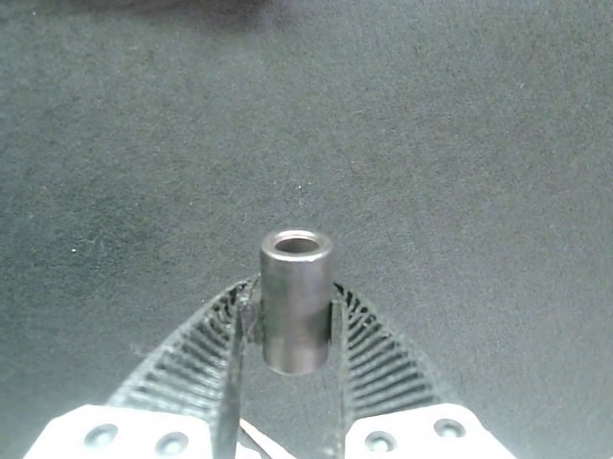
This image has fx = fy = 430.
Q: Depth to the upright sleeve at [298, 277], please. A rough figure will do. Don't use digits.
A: One hundred thirteen millimetres
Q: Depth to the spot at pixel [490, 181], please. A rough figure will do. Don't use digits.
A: Two hundred forty-eight millimetres
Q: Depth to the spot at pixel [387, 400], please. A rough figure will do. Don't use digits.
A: Eighty-six millimetres
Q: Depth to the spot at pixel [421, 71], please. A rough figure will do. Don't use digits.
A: Two hundred forty-five millimetres
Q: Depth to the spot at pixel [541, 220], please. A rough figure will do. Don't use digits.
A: Two hundred fifty-three millimetres
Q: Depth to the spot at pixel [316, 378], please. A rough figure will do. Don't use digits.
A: Two hundred twenty-two millimetres
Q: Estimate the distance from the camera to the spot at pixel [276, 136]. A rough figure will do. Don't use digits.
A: Two hundred twenty-six millimetres
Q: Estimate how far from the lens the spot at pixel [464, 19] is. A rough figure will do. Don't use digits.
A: Two hundred fifty-two millimetres
